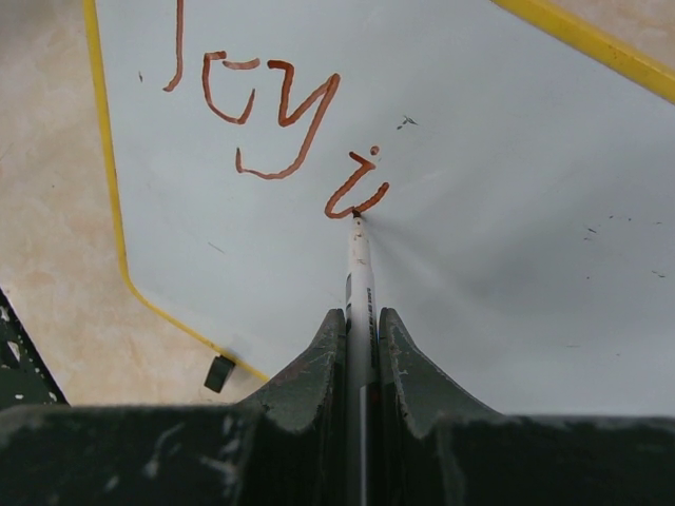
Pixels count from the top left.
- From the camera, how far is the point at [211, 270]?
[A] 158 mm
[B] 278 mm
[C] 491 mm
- [B]
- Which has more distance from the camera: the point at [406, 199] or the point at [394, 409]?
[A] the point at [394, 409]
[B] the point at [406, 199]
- [B]
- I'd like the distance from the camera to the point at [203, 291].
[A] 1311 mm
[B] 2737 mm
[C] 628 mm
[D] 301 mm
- [D]
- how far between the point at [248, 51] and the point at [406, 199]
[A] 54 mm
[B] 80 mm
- [B]
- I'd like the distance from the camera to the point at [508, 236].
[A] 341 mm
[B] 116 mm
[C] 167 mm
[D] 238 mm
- [C]
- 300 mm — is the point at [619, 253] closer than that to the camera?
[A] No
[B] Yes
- [B]
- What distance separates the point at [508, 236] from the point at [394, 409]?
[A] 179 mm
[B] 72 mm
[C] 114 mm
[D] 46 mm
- [C]
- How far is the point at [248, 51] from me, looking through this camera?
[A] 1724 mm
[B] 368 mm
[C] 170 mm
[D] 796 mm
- [C]
